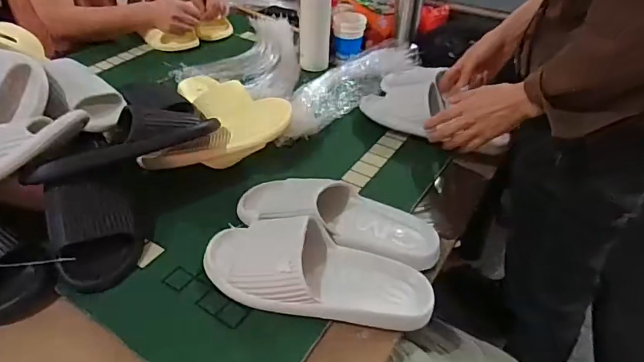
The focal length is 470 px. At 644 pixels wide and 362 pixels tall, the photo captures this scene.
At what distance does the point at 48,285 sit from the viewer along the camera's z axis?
1.800 feet

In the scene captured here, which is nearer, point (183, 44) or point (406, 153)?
point (406, 153)

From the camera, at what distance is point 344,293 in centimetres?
55.7

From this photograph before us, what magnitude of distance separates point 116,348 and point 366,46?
85.7cm

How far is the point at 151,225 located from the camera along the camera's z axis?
0.65 m

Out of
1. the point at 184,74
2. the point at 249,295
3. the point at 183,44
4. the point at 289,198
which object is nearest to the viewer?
the point at 249,295

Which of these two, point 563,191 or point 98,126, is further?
point 563,191

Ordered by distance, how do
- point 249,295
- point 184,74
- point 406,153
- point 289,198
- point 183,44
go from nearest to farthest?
1. point 249,295
2. point 289,198
3. point 406,153
4. point 184,74
5. point 183,44

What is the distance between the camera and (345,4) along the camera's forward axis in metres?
1.12

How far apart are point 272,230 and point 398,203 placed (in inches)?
8.93

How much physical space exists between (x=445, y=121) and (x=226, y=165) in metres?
0.35

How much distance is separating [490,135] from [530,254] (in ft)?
0.77

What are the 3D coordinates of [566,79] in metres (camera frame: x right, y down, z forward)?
(0.308, -0.129, 0.606)

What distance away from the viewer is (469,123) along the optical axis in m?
0.73

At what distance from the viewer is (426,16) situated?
3.631 feet

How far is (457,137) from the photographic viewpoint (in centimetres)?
76.3

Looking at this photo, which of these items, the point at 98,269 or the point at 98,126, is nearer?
the point at 98,269

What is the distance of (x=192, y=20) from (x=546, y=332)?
97.4 centimetres

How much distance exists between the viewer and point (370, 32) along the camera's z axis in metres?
1.11

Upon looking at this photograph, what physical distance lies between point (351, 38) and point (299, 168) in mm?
431

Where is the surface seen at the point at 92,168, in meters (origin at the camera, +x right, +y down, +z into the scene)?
(-0.296, -0.017, 0.579)

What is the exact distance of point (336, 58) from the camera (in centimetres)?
109.9

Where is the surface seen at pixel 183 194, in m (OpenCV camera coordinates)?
(-0.210, 0.020, 0.693)
